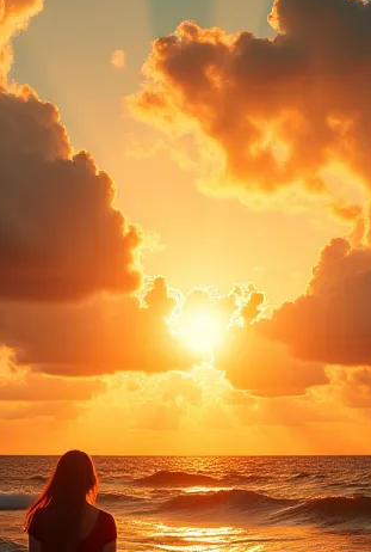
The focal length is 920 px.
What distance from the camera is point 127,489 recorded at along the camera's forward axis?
56368 millimetres

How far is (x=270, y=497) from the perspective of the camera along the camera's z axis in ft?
134

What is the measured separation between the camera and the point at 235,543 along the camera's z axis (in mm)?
25028

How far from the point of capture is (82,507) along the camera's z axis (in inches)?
205

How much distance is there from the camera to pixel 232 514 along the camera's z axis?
36946 mm

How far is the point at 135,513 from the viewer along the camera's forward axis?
3878cm

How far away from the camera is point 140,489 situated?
56436 millimetres
